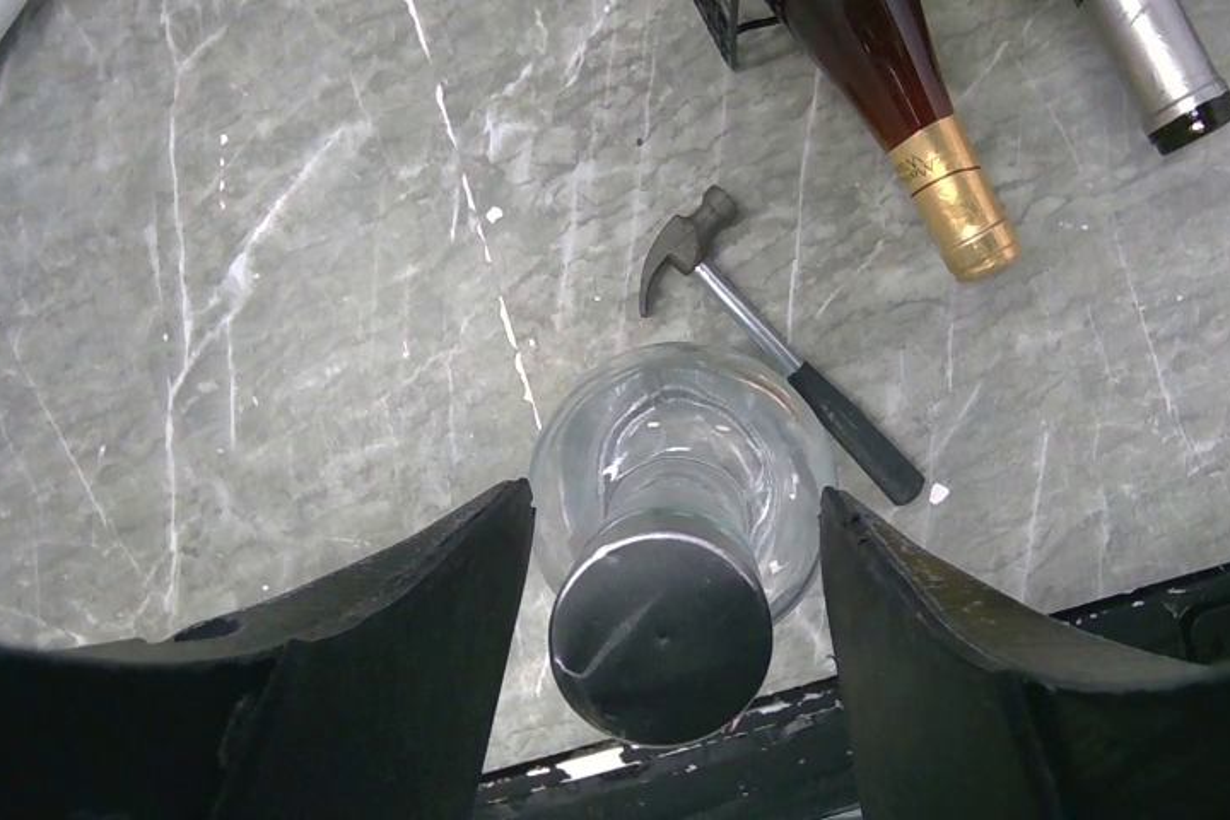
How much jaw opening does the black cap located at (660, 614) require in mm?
32 millimeters.

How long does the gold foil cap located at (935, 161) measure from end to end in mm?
62 millimeters.

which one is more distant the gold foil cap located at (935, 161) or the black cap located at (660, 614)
The gold foil cap.

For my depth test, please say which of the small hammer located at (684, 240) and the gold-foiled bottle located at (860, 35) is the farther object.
The small hammer.

